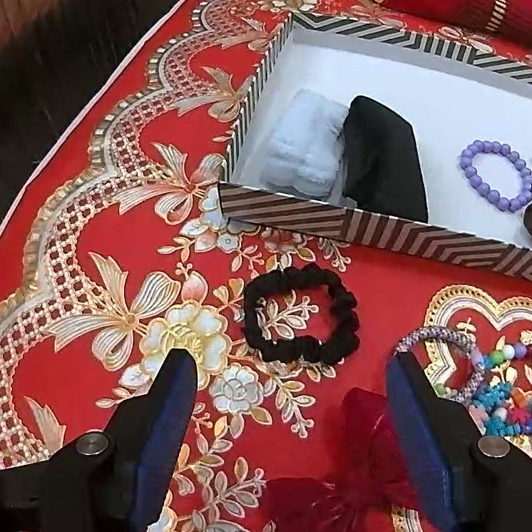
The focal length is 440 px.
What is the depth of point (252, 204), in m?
0.263
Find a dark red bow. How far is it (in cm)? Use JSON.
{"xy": [339, 498], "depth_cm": 18.9}
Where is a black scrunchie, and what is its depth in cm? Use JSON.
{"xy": [301, 316], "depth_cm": 25.3}
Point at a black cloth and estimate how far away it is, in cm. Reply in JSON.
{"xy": [385, 166], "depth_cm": 25.7}
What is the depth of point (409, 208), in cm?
25.2
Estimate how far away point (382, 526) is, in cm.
19.5
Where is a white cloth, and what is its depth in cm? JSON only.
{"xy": [307, 145], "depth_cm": 26.9}
